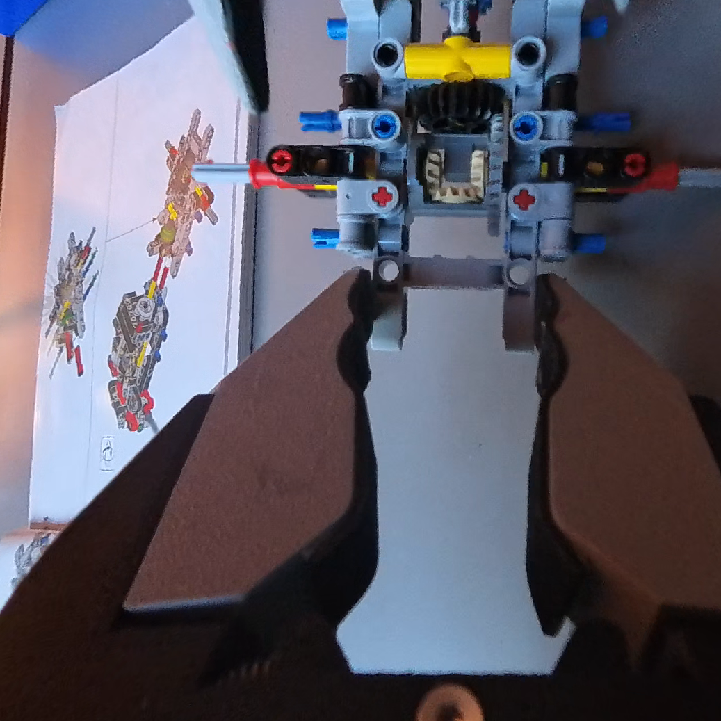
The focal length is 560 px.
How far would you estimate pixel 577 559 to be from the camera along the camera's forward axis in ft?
0.216

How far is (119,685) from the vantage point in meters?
0.063

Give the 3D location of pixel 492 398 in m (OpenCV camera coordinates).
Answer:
(0.040, 0.011, 0.162)

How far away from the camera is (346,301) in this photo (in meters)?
0.118

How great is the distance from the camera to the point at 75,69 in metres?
0.405

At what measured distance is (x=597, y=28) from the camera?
0.123 meters

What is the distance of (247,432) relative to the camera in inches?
3.56

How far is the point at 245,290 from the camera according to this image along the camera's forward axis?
0.247 metres

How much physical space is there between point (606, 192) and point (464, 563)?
0.364 ft

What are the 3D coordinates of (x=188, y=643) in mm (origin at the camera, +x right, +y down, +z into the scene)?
(-17, 30, 65)

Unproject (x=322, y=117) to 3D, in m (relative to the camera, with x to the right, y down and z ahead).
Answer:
(-0.008, -0.063, 0.144)

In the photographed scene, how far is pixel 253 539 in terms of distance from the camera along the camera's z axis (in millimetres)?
75

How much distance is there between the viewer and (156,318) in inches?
11.34
